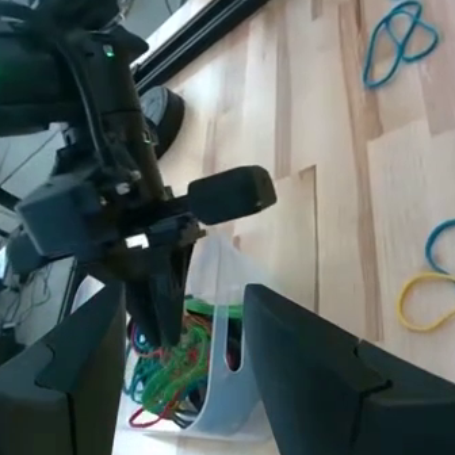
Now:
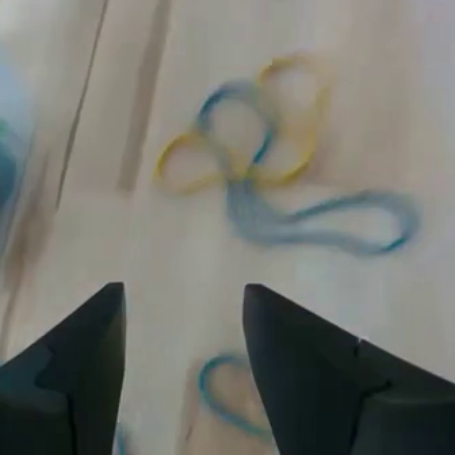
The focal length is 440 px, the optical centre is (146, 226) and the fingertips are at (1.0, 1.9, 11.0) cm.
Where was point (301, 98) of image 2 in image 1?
out of view
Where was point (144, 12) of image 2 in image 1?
[348, 184]
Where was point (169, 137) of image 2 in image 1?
[402, 283]
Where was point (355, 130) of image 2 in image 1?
out of view
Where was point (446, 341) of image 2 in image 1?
out of view
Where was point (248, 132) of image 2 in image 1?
out of view
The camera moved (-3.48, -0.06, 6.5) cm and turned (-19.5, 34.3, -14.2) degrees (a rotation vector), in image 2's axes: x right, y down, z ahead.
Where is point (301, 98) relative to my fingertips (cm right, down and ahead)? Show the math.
Same point in image 1: out of view, so can't triangulate
Depth by eye ≈ 23.8 cm
Right of the camera = (x - centre x) · depth / focal length = (301 - 146) · 23.8 / 440 = 8.4 cm
Down from the camera = (y - centre y) · depth / focal length = (98 - 226) · 23.8 / 440 = -6.9 cm
Offset = (right, down, depth) - fingertips = (8.4, -6.9, 23.8) - (1.0, 1.9, 11.0) = (7.4, -8.8, 12.8) cm
Is that point where the fingertips would close? no
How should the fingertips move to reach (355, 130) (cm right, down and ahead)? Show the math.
Same point in image 1: out of view, so can't triangulate
Depth by eye ≈ 22.6 cm
Right of the camera = (x - centre x) · depth / focal length = (355 - 146) · 22.6 / 440 = 10.7 cm
Down from the camera = (y - centre y) · depth / focal length = (130 - 226) · 22.6 / 440 = -4.9 cm
Offset = (right, down, depth) - fingertips = (10.7, -4.9, 22.6) - (1.0, 1.9, 11.0) = (9.7, -6.8, 11.6) cm
Is that point where the fingertips would close? no
